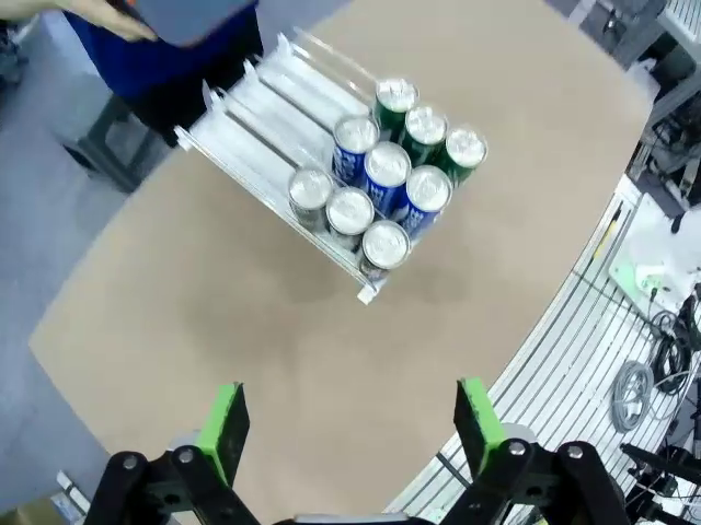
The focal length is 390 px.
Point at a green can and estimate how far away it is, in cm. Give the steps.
Location: (422, 137)
Endpoints: (402, 130), (442, 143)
Span in the image = sqrt((442 - 402)^2 + (143 - 130)^2) = 42 px
True span: about 4.8 cm
Distance from the camera = focal length * true span / span in the image = 390 * 4.8 / 42 = 44.6 cm
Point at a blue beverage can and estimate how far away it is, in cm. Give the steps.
Location: (388, 164)
Endpoints: (365, 170), (402, 186)
Span in the image = sqrt((402 - 365)^2 + (186 - 170)^2) = 40 px
True span: about 4.4 cm
Distance from the camera = focal length * true span / span in the image = 390 * 4.4 / 40 = 42.9 cm
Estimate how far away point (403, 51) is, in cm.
60.7
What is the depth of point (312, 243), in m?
0.550
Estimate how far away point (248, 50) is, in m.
0.778
